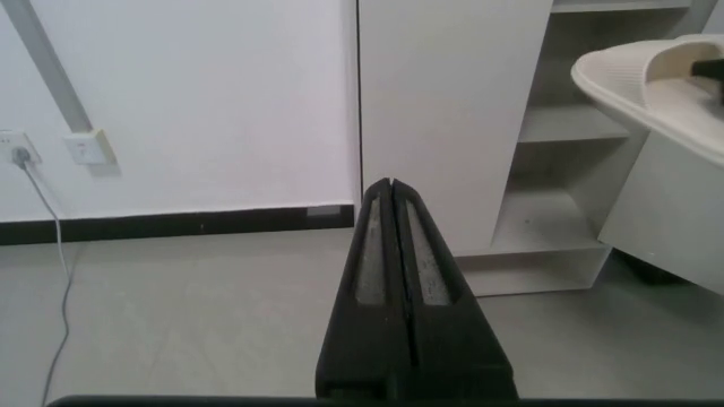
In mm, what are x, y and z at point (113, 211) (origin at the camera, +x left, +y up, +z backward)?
(485, -7, -725)

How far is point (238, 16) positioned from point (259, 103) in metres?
0.135

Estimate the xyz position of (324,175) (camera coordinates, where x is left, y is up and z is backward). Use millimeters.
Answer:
(68, 63, -720)

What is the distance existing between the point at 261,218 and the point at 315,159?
170 mm

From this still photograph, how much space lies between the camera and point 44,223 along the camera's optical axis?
0.723m

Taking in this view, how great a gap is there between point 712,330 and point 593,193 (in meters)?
0.328

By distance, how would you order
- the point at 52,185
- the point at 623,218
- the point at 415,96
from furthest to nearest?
the point at 52,185 → the point at 623,218 → the point at 415,96

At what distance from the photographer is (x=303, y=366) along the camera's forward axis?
0.570 meters

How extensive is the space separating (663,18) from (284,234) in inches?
26.87

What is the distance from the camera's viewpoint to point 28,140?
0.636 m

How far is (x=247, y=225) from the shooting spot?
75.8 cm

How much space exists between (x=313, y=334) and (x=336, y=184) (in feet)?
0.935

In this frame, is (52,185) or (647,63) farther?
(52,185)

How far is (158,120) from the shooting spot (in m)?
0.635

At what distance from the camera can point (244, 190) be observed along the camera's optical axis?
723 millimetres

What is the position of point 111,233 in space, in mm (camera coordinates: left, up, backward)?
(501, -51, -743)

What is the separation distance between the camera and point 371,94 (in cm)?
41.2

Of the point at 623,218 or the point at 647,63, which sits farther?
the point at 623,218

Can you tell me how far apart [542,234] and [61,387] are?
2.618ft

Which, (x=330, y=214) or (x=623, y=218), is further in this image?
(x=330, y=214)

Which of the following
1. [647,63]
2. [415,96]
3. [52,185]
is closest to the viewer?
[647,63]

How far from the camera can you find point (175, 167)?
2.248ft

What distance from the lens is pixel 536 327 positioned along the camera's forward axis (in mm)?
632
